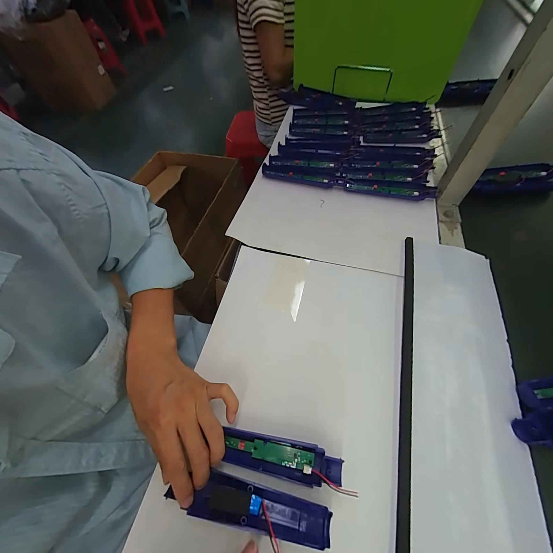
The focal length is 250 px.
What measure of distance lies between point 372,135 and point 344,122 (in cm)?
8.3

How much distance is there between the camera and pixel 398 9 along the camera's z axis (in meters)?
0.467

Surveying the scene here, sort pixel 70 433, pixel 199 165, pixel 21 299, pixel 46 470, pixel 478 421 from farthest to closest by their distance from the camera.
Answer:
1. pixel 199 165
2. pixel 478 421
3. pixel 70 433
4. pixel 46 470
5. pixel 21 299

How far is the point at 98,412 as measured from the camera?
292 millimetres

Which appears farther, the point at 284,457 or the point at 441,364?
the point at 441,364

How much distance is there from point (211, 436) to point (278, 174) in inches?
18.70

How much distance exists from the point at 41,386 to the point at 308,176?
0.511 m

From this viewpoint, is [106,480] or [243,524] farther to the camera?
[106,480]

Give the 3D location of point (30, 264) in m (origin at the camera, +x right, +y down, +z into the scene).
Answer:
(-0.212, -0.010, 0.212)

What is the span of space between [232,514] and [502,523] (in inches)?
10.73

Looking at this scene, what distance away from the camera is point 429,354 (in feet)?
1.081

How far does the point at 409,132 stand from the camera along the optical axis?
61.3 cm

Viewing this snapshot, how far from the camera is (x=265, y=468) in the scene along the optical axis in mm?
270

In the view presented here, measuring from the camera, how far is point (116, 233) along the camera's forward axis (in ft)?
0.962

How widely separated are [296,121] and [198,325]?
0.561 metres

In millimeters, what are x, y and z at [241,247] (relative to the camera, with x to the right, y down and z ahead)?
(-61, -52, 433)

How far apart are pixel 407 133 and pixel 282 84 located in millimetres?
509

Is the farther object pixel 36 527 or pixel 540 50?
pixel 540 50

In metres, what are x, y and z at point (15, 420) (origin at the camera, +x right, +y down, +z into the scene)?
(-0.216, 0.119, 0.204)

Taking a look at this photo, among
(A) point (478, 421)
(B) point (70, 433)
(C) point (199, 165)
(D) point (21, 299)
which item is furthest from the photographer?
(C) point (199, 165)

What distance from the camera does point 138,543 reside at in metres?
0.248

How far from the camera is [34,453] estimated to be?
8.98 inches

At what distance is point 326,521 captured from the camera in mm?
248
